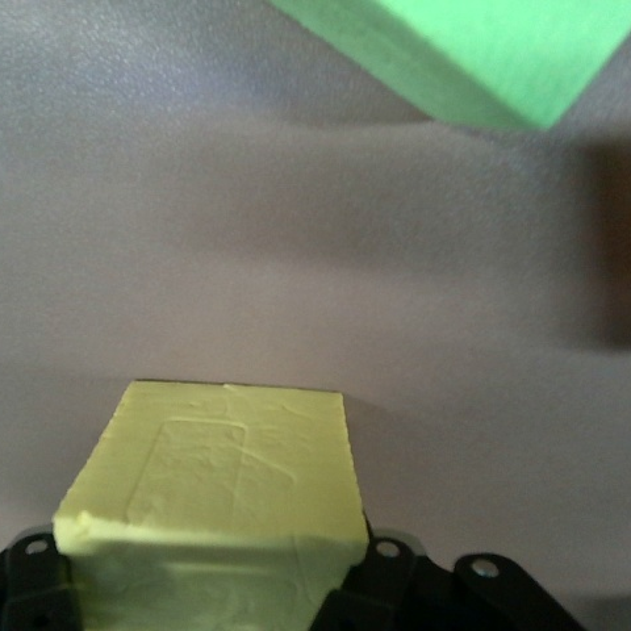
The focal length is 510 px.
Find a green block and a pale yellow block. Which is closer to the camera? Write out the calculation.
Green block: at (505, 65), depth ≈ 6.7 cm
Pale yellow block: at (209, 513), depth ≈ 10.8 cm
Compare the depths: 6.7 < 10.8
Closer: green block
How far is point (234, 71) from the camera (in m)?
0.124
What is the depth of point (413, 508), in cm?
16.9
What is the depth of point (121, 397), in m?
0.160
